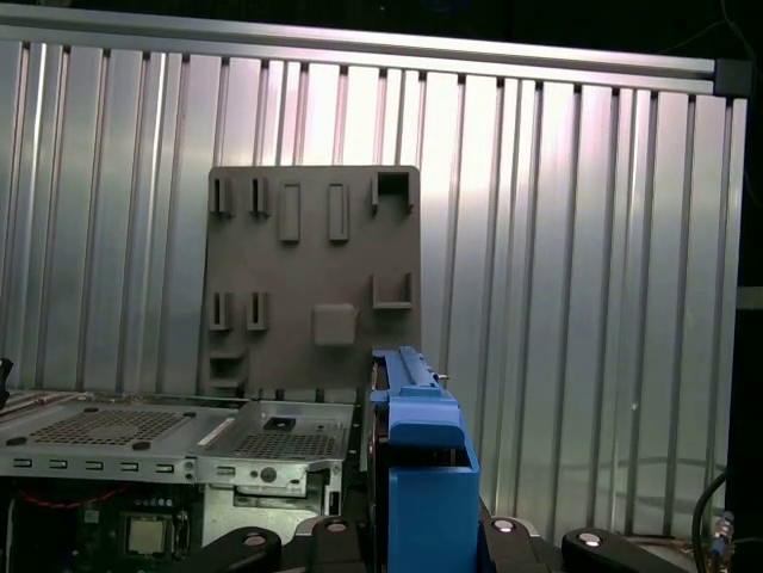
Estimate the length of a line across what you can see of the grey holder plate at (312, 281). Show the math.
Physical size ≈ 22.7 cm
Edge pixels: (311, 166), (311, 398)
Apparent size = 398 - 166 = 232 px
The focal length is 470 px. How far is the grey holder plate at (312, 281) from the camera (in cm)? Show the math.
Depth = focal length · physical size / apparent size = 470 · 22.7 / 232 = 46.0 cm
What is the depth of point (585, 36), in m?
1.307
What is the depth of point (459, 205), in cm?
47.2
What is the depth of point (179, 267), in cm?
46.4
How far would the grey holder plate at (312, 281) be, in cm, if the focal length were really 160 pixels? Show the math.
Depth = focal length · physical size / apparent size = 160 · 22.7 / 232 = 15.7 cm
